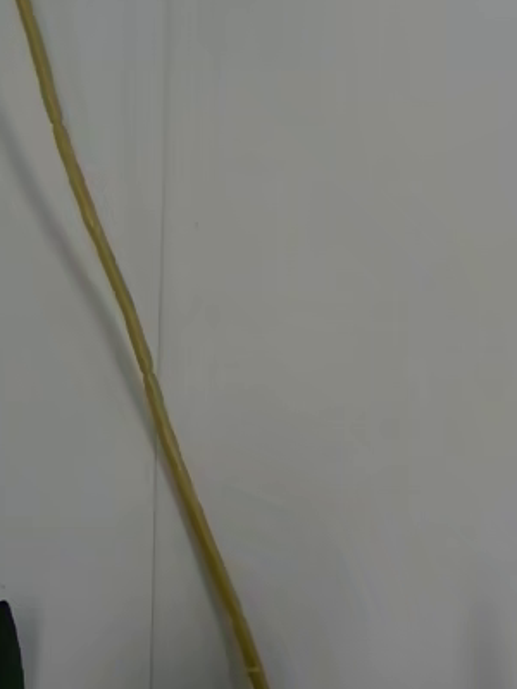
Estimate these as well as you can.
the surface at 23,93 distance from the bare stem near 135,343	2.2in
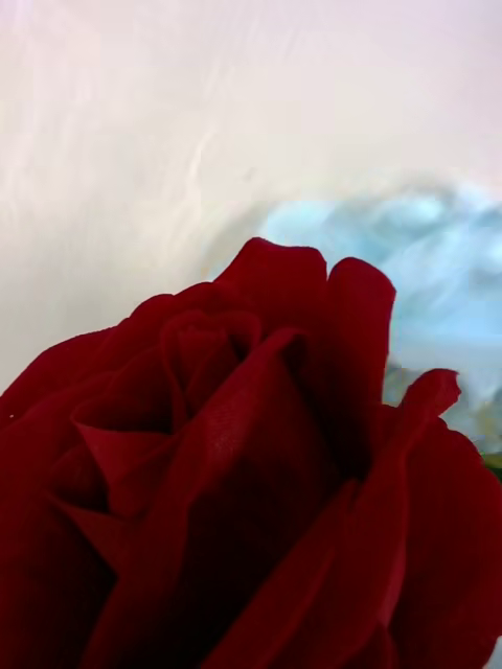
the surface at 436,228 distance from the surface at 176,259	3.9in
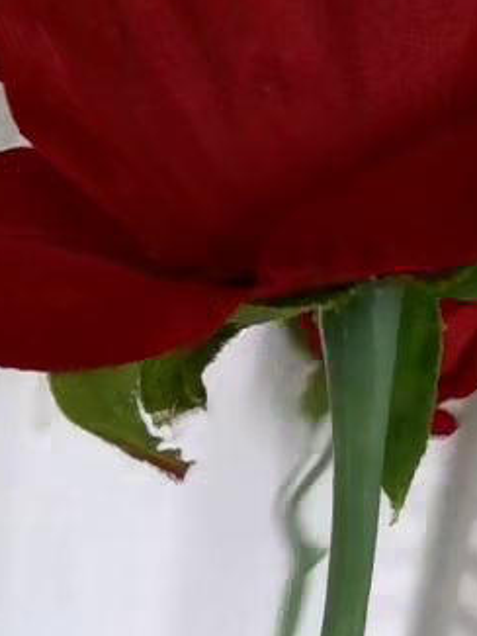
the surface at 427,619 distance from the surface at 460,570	1.2in
